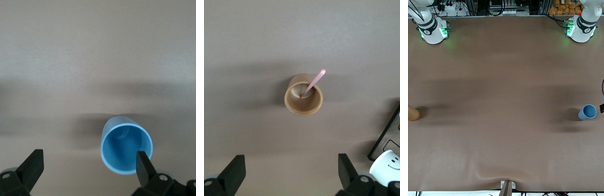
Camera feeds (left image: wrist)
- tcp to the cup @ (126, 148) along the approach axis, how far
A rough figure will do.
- 13 centimetres.
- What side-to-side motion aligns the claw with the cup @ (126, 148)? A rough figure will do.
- Right: 6 centimetres.
